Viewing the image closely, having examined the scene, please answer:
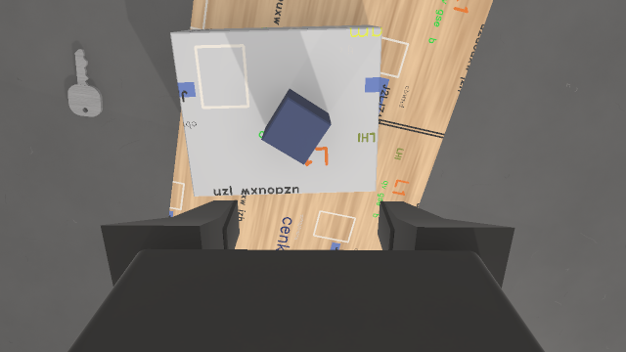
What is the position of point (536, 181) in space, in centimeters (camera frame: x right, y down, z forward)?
(19.2, 0.5, 34.8)

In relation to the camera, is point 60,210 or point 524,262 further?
point 524,262

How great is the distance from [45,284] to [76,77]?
0.659 ft

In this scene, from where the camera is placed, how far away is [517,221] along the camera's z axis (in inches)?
14.27

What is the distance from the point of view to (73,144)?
1.078 feet

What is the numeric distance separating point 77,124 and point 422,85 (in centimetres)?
27.3

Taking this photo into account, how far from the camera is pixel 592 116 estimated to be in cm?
32.8

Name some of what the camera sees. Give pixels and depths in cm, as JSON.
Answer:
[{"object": "cube", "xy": [296, 127], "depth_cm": 23.9}, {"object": "box", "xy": [250, 93], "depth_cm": 26.1}, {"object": "key", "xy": [84, 91], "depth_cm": 31.0}]

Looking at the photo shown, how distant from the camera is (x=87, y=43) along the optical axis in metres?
0.300

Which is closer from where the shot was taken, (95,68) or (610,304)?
(95,68)

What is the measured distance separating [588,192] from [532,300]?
0.388 ft

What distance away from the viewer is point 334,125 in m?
0.270

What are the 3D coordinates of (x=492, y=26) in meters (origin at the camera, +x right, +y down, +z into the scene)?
(0.133, -0.111, 0.301)

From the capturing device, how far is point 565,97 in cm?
32.2

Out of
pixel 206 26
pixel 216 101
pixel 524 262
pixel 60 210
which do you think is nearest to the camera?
pixel 216 101

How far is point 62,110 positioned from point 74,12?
0.076 metres

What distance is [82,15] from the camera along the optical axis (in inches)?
11.53

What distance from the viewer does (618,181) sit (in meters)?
0.350
